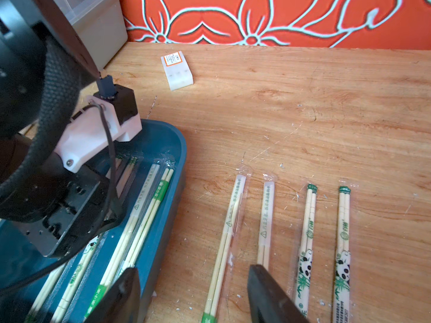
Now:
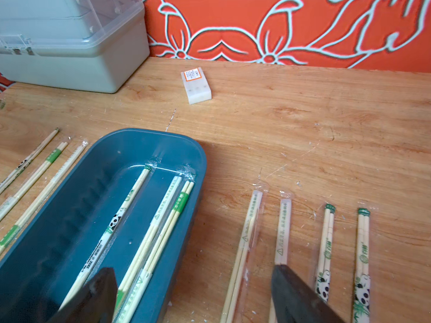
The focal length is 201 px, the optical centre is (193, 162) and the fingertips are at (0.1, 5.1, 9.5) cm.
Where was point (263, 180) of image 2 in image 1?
[247, 164]
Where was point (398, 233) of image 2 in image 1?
[376, 208]
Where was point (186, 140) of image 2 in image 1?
[167, 127]
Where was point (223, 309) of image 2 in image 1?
[208, 295]
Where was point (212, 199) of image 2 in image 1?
[196, 186]
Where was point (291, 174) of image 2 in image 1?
[274, 156]
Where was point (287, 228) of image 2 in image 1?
[270, 211]
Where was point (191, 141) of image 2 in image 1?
[172, 128]
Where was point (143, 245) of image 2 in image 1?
[124, 236]
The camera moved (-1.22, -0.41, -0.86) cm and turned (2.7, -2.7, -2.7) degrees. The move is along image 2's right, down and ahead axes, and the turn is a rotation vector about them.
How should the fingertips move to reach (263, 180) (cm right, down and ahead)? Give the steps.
In image 1: (247, 164)
Lens distortion: small
Corrected for the turn = (247, 164) rotated by (-2.7, 2.7, 2.7) degrees = (257, 176)
Disparity in x = 257 − 263 = -6 px, too small to triangulate
Depth by eye ≈ 28.1 cm
Right of the camera ≈ 9.8 cm
Down from the camera ≈ 2.3 cm
Offset = (right, down, depth) − fingertips = (9.8, 2.3, 28.1) − (0.1, 5.1, 9.5) = (9.7, -2.8, 18.6) cm
Between the fingers? no
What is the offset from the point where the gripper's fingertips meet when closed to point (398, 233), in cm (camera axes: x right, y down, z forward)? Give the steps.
In image 1: (376, 208)
Lens distortion: small
Corrected for the turn = (376, 208) rotated by (-2.7, 2.7, 2.7) degrees = (394, 230)
Disparity in x = 394 − 398 = -4 px, too small to triangulate
Depth by eye ≈ 21.8 cm
Right of the camera ≈ 22.3 cm
Down from the camera ≈ 7.2 cm
Offset = (right, down, depth) − fingertips = (22.3, 7.2, 21.8) − (0.1, 5.1, 9.5) = (22.2, 2.1, 12.3) cm
Between the fingers? no
